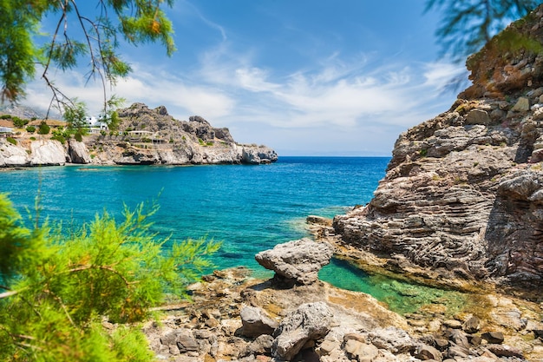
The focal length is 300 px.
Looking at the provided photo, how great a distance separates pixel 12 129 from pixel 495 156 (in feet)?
336

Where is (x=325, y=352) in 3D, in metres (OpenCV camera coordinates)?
(1.89, 5.97, 10.42)

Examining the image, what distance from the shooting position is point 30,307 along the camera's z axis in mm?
4238

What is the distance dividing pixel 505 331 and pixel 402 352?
5.34 metres

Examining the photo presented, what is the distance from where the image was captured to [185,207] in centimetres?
4338

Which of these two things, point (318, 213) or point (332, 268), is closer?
point (332, 268)

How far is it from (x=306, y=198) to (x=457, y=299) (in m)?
38.5

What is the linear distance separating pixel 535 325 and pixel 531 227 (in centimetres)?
630

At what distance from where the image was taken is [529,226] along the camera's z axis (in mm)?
16562

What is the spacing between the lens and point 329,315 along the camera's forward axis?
11406 millimetres

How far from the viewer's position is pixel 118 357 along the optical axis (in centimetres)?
479

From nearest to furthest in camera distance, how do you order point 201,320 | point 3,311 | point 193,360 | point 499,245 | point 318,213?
point 3,311 → point 193,360 → point 201,320 → point 499,245 → point 318,213

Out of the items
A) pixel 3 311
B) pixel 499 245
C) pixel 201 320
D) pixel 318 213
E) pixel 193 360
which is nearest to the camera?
pixel 3 311

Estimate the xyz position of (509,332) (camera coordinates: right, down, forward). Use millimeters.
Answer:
(9627, 6102, 12062)

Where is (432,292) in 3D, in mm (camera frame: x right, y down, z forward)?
(8655, 6019, 16047)

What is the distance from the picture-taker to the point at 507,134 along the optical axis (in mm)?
21859

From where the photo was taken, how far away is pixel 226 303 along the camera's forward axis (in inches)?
604

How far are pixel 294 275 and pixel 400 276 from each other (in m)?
6.81

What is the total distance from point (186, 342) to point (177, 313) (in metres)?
3.24

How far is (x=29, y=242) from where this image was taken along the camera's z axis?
353cm

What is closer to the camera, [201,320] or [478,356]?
[478,356]

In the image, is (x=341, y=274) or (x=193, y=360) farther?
(x=341, y=274)

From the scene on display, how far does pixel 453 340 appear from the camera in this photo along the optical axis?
11.4 m
